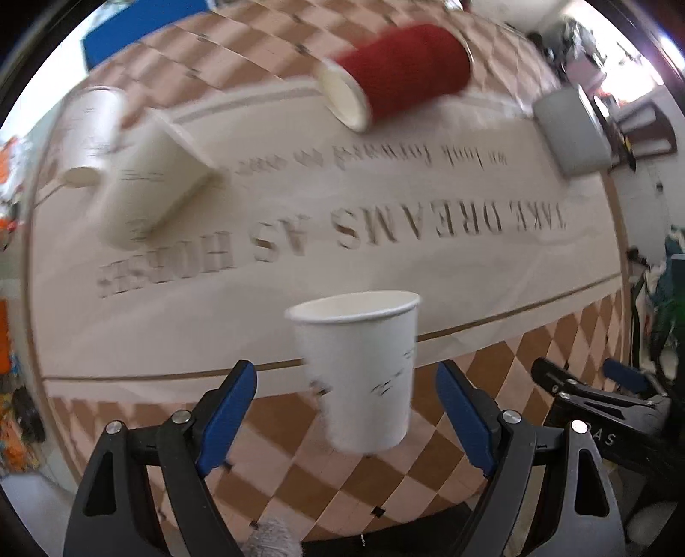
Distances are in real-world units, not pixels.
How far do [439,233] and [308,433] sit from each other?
0.210 meters

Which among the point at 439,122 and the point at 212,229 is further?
the point at 439,122

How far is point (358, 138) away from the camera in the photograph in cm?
21.5

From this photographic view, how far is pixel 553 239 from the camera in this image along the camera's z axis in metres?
0.240

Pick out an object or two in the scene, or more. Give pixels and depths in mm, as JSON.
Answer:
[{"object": "toppled red cup", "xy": [394, 72], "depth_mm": 152}]

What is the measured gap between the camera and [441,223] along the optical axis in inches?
8.71

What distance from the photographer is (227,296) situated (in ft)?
0.653

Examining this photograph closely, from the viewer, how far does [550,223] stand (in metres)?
0.240

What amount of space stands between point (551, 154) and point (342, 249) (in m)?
0.338

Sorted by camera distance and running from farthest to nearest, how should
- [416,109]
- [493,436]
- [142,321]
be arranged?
[416,109] → [142,321] → [493,436]

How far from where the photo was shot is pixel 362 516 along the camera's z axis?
0.665ft

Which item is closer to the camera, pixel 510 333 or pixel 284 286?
pixel 284 286

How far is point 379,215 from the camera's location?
21.5cm

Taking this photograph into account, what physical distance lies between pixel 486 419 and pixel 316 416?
16.5 cm

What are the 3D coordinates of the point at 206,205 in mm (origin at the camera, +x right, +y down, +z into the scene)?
(-120, -73, 199)

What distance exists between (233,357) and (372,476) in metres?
0.171

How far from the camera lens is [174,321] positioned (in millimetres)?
192

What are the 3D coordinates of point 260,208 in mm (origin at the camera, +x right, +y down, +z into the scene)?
(-70, -67, 204)
